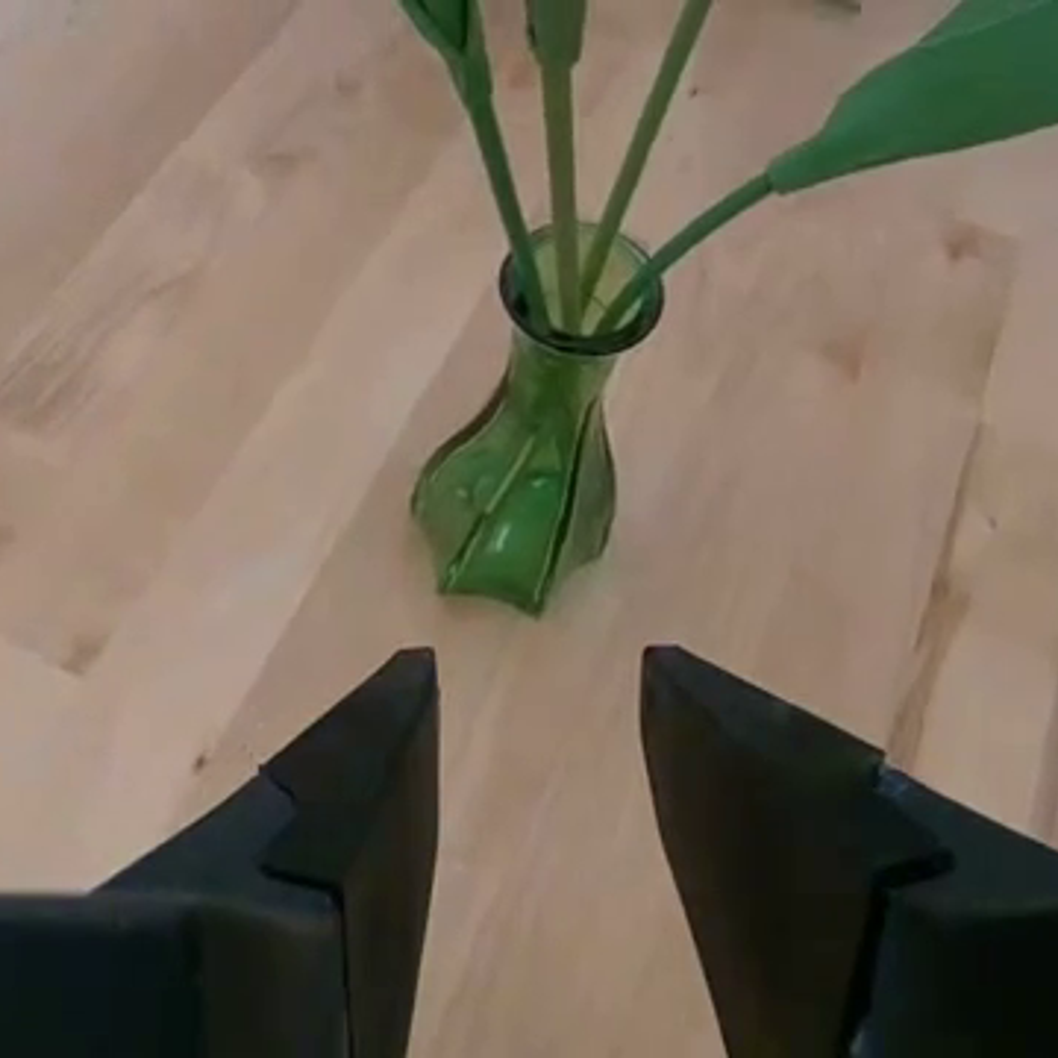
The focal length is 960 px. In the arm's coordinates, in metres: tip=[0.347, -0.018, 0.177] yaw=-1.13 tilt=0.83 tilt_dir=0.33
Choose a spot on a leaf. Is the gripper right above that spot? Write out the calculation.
Leaf: pixel (1021, 63)
Going straight down, the gripper lands at: (408, 898)
Gap right in the image: about 0.074 m
Gap up in the image: about 0.094 m
Image right, in the arm's axes = (cos(yaw), sin(yaw)) = (cos(-1.13), sin(-1.13)) = (0.427, -0.904)
Image up, in the arm's axes = (-sin(yaw), cos(yaw)) = (0.904, 0.427)
Move = gap right * image right + gap up * image up = 0.074 * (0.427, -0.904) + 0.094 * (0.904, 0.427) = (0.117, -0.027) m
New position = tip + move = (0.347, -0.018) + (0.117, -0.027) = (0.464, -0.045) m
Distance to move = sqrt(0.117^2 + (-0.027)^2) = 0.120 m
Lined up (within 0.02 m)? 0.120 >= 0.02, so no
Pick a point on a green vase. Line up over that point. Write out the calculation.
Green vase: pixel (512, 498)
Going straight down, the gripper lands at: (408, 898)
Gap right in the image: about 0.024 m
Gap up in the image: about 0.102 m
Image right, in the arm's axes = (cos(yaw), sin(yaw)) = (cos(-1.13), sin(-1.13)) = (0.427, -0.904)
Image up, in the arm's axes = (-sin(yaw), cos(yaw)) = (0.904, 0.427)
Move = gap right * image right + gap up * image up = 0.024 * (0.427, -0.904) + 0.102 * (0.904, 0.427) = (0.102, 0.022) m
New position = tip + move = (0.347, -0.018) + (0.102, 0.022) = (0.449, 0.004) m
Distance to move = sqrt(0.102^2 + 0.022^2) = 0.104 m
Already lined up (within 0.02 m)? 0.104 >= 0.02, so no
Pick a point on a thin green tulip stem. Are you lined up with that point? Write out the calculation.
Thin green tulip stem: pixel (598, 260)
Going straight down, the gripper lands at: (408, 898)
Gap right in the image: about 0.029 m
Gap up in the image: about 0.115 m
Image right, in the arm's axes = (cos(yaw), sin(yaw)) = (cos(-1.13), sin(-1.13)) = (0.427, -0.904)
Image up, in the arm's axes = (-sin(yaw), cos(yaw)) = (0.904, 0.427)
Move = gap right * image right + gap up * image up = 0.029 * (0.427, -0.904) + 0.115 * (0.904, 0.427) = (0.116, 0.023) m
New position = tip + move = (0.347, -0.018) + (0.116, 0.023) = (0.463, 0.005) m
Distance to move = sqrt(0.116^2 + 0.023^2) = 0.118 m
Lined up (within 0.02 m)? 0.118 >= 0.02, so no
